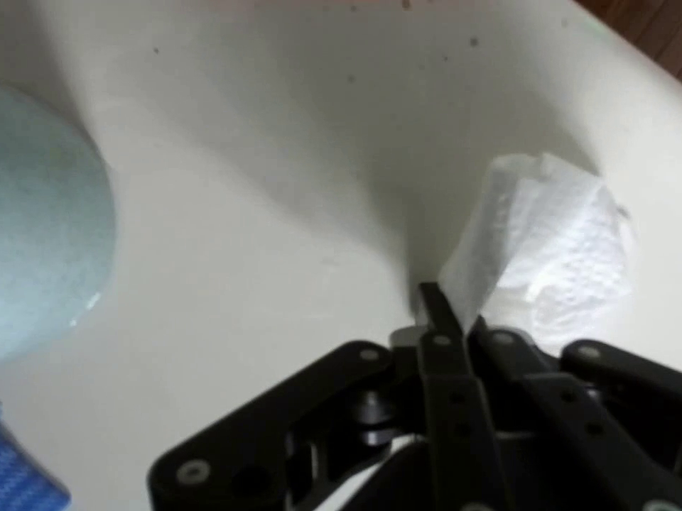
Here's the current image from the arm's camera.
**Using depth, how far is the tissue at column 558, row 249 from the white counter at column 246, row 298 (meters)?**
0.100m

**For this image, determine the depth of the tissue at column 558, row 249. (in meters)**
0.151m

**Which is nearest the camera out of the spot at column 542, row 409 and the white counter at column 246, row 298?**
The spot at column 542, row 409

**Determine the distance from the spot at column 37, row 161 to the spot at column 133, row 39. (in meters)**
0.055m

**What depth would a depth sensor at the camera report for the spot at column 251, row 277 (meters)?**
0.175m

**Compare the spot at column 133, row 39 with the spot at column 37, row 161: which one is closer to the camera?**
The spot at column 37, row 161

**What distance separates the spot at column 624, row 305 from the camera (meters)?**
0.176m

